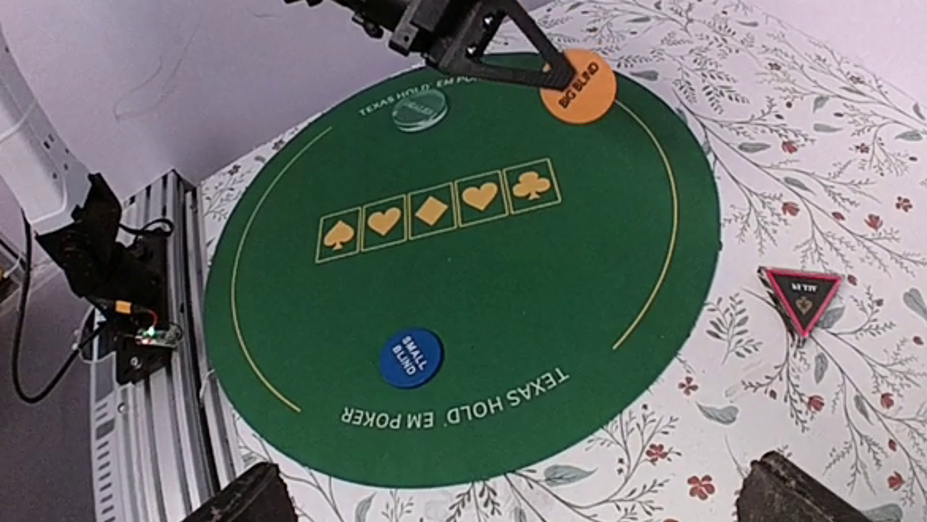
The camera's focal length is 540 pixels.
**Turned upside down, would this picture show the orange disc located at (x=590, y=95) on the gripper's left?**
yes

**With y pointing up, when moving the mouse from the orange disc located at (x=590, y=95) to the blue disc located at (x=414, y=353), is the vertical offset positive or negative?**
negative

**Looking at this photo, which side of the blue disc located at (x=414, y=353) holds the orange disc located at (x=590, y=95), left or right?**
right

